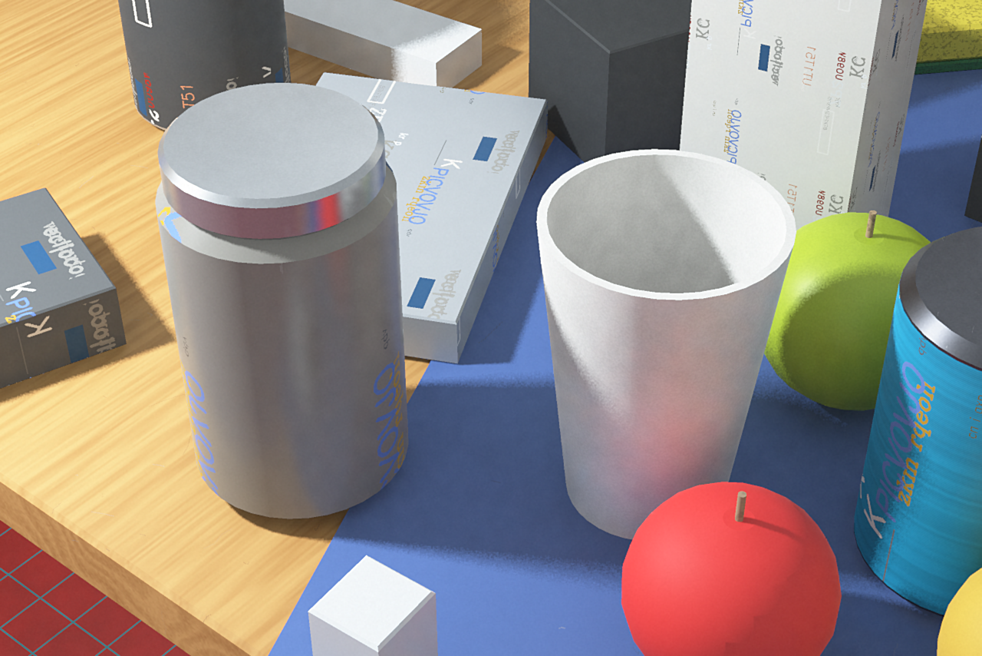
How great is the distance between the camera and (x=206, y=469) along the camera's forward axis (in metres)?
0.568

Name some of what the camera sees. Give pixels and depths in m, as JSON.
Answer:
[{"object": "cup", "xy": [651, 351], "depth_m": 0.497}, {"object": "jar", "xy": [286, 296], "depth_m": 0.502}]

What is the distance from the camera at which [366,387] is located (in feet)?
1.771

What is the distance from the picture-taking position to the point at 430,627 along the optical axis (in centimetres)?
49.6

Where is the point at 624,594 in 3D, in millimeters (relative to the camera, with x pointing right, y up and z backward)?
(40, -80, -499)

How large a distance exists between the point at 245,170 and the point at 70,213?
244mm

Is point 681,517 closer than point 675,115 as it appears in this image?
Yes

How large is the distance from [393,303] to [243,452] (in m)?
0.071

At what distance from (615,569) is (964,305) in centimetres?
14.7

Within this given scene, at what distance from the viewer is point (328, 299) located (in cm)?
50.8

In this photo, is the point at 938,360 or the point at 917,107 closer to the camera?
the point at 938,360

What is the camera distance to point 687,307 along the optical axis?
0.483 meters

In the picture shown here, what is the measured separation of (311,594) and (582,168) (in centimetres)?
16.5

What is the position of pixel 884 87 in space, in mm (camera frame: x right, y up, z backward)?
(147, 90, -617)

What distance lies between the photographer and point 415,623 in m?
0.486

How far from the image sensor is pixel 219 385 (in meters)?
0.532

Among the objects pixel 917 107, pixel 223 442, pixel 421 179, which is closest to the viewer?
pixel 223 442

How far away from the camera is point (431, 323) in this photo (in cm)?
62.4
